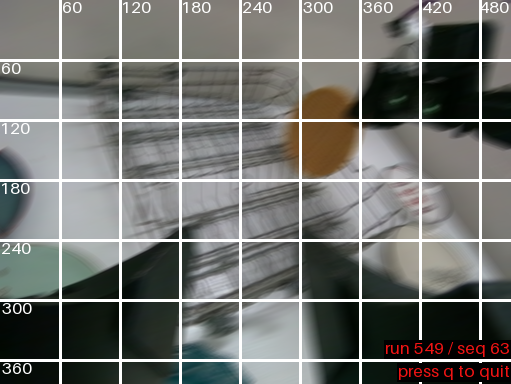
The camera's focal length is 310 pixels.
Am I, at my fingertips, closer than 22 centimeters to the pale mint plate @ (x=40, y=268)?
no

